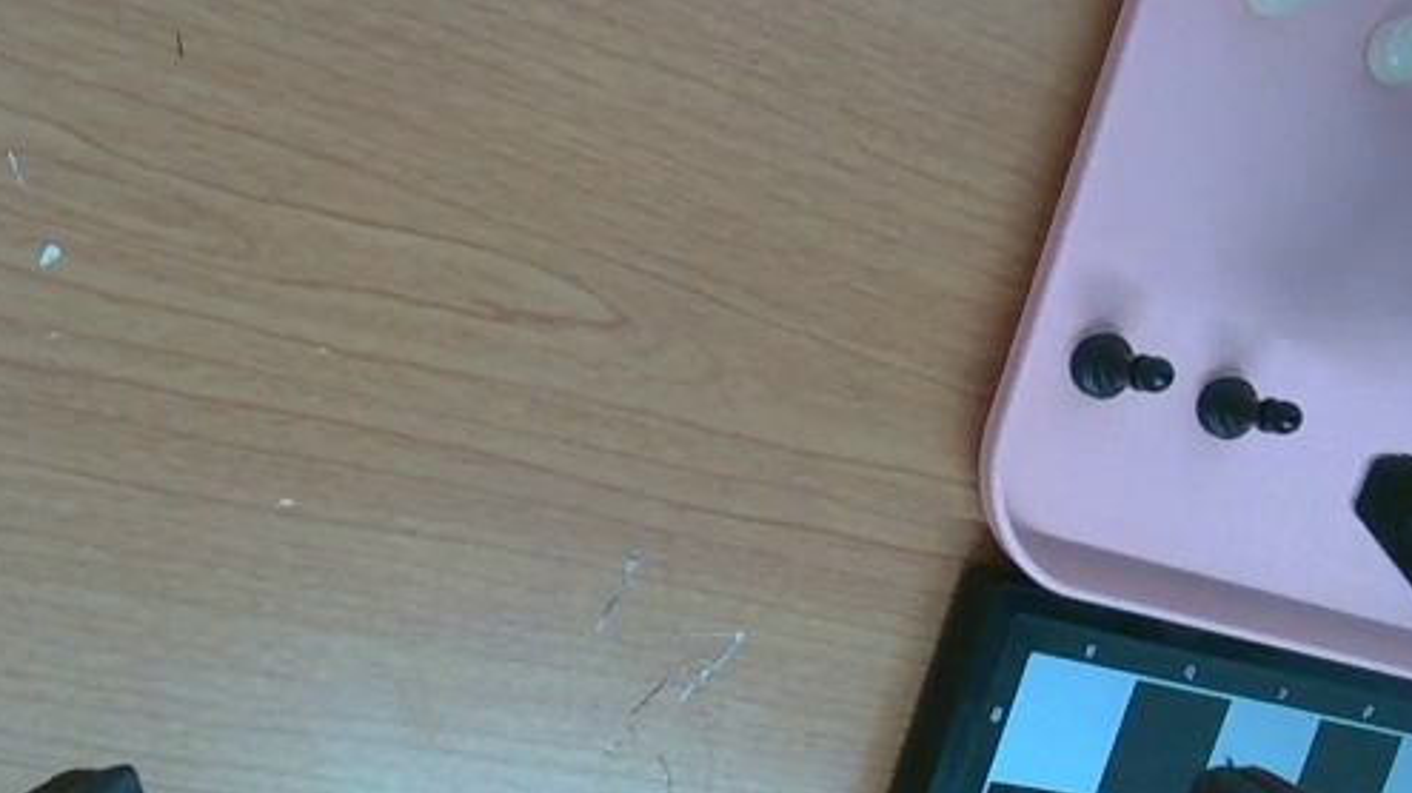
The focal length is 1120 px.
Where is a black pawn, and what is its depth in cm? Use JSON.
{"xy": [1108, 366], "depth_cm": 26.0}
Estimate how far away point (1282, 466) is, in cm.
28.9
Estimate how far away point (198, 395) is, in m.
0.21
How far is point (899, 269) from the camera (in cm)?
25.1
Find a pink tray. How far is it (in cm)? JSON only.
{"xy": [1305, 229], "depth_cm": 27.8}
